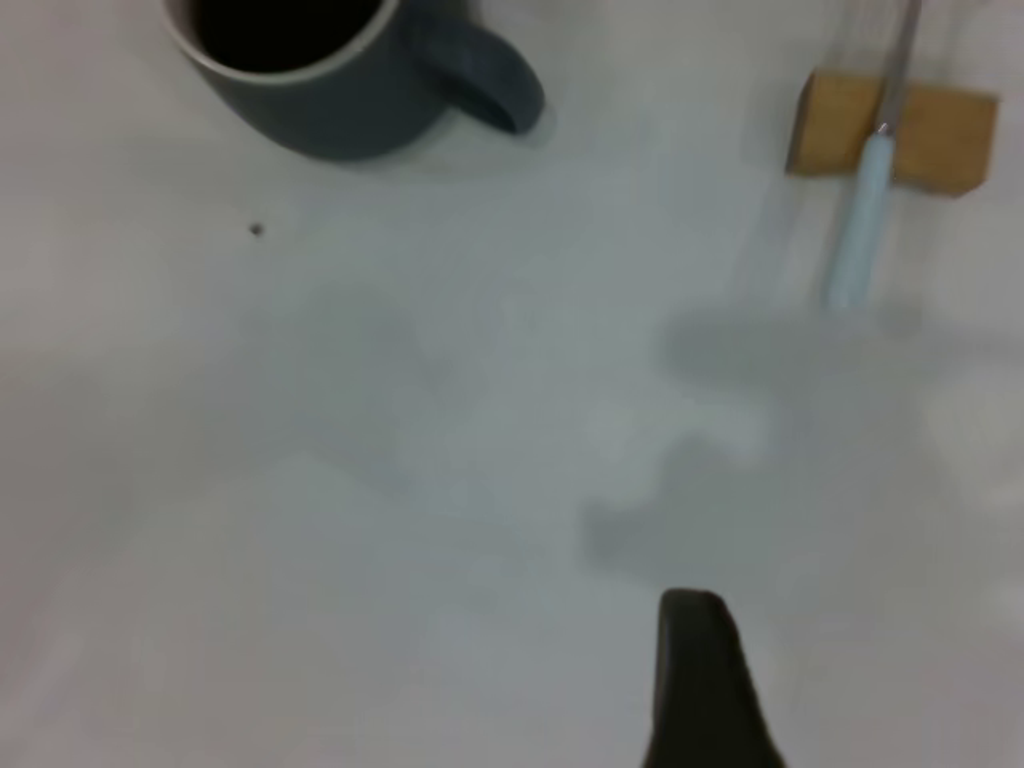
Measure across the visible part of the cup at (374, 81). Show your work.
Physical span ≈ 10.8 cm
Opposite edges: (205, 81), (538, 81)
Apparent span = 538 - 205 = 333 px
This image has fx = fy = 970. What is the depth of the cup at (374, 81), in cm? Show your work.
Depth = focal length * physical span / apparent span = 970 * 10.8 / 333 = 31.5 cm
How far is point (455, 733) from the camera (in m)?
0.368
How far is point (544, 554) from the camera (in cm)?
36.6
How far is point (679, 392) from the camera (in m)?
0.362
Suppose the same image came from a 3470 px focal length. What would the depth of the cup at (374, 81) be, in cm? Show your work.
Depth = focal length * physical span / apparent span = 3470 * 10.8 / 333 = 112.5 cm
